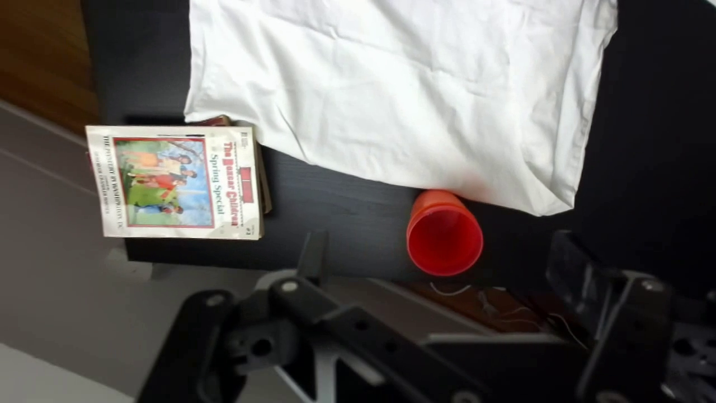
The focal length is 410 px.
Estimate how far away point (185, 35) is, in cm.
46.3
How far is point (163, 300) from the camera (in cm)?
68.8
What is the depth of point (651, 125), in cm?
45.6
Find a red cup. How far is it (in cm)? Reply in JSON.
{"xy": [443, 233], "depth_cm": 49.5}
